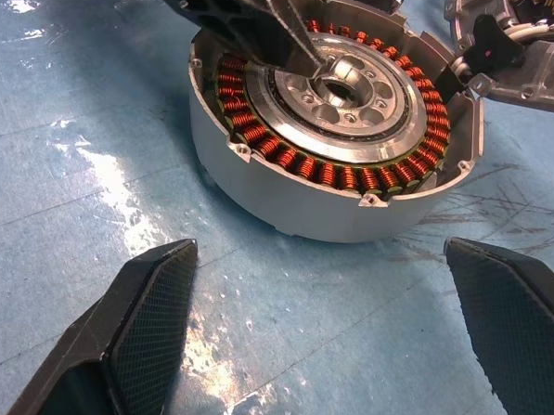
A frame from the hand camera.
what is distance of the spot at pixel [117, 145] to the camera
5 in, roughly.
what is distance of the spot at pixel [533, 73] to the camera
4 in, roughly.
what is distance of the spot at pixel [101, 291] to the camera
4 in, roughly.
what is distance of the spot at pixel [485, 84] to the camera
5 in, roughly.
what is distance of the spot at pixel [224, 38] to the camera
4 in, roughly.
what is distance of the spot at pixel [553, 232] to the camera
6 in, roughly.
